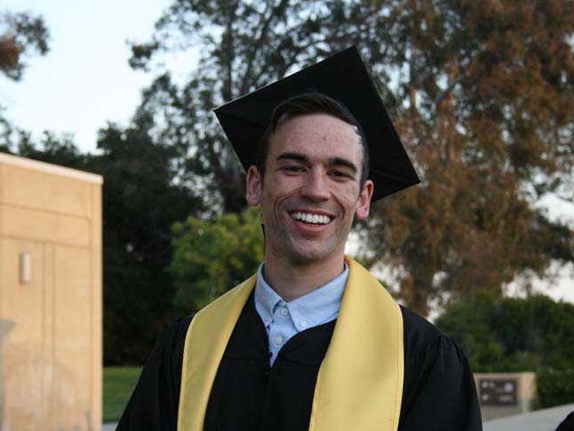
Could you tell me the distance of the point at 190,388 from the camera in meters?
2.86

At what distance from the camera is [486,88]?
29.7 m

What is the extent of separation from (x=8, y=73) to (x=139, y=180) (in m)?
6.82

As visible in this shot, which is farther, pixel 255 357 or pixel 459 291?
pixel 459 291

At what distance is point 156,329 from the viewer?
38963mm

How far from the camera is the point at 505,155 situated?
96.6ft

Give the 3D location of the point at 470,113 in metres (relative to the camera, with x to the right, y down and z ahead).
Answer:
(5.45, -3.03, 30.85)

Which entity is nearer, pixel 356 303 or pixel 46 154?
pixel 356 303

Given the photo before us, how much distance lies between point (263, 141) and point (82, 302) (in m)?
13.4

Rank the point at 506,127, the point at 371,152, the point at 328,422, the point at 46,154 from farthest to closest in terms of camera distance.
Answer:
the point at 46,154 > the point at 506,127 > the point at 371,152 > the point at 328,422

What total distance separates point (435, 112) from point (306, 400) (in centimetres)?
2821

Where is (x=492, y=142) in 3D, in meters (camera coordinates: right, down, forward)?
(5.84, -2.09, 29.52)

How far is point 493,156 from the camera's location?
100 ft

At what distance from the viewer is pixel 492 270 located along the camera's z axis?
111 ft

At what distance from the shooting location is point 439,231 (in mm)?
27322

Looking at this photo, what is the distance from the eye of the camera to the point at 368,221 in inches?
1134

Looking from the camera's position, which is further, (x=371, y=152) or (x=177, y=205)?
(x=177, y=205)

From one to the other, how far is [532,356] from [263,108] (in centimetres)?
2195

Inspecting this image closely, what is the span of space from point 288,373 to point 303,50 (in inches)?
1093

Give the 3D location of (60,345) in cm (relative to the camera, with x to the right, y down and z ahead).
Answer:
(-336, 193, 1543)

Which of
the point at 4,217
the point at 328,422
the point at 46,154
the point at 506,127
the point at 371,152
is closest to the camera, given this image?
the point at 328,422

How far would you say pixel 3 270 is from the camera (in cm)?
1432

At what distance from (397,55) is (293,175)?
27192 millimetres
